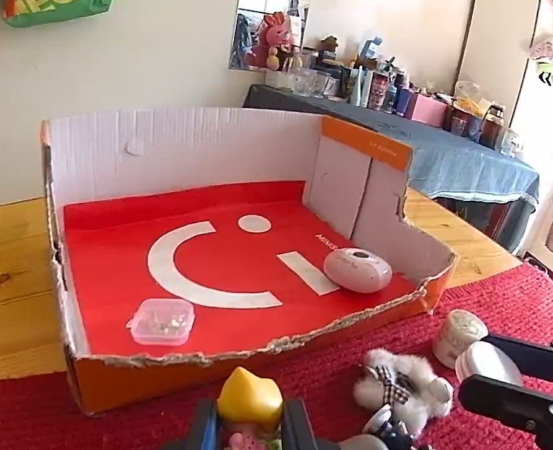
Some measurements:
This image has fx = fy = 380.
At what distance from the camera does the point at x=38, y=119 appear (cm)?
104.6
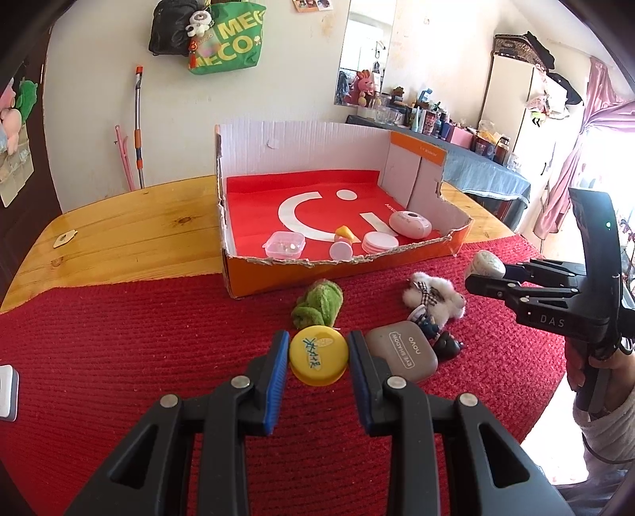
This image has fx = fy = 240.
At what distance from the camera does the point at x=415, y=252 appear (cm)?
22.5
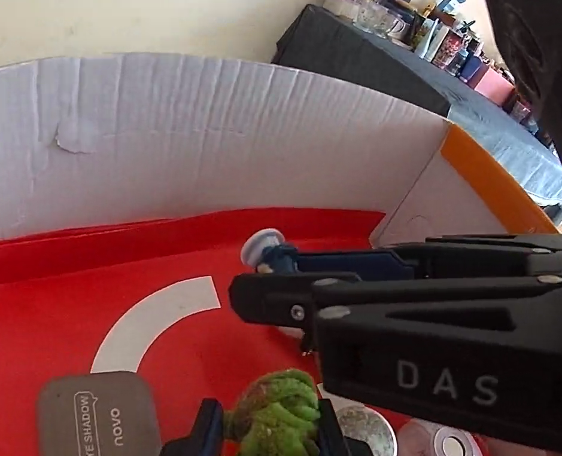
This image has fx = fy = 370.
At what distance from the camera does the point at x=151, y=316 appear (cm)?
16.3
